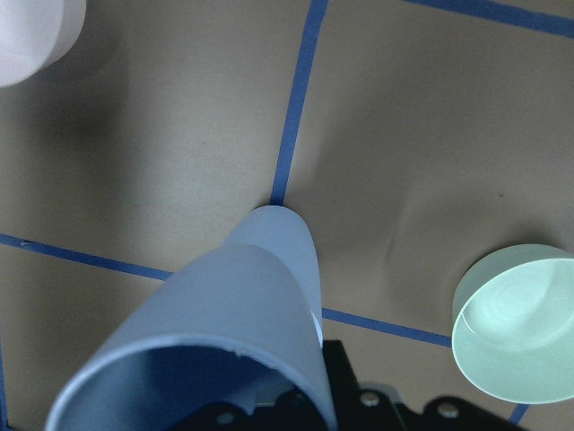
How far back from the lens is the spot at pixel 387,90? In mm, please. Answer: It's about 268 millimeters away.
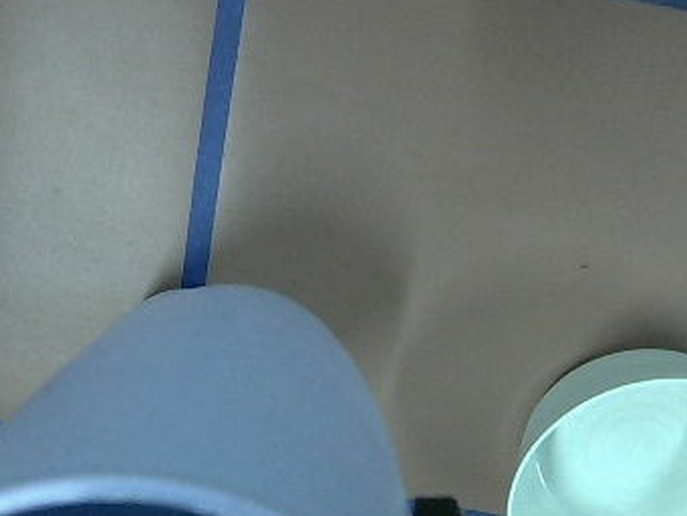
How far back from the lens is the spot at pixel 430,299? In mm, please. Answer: It's about 376 millimeters away.
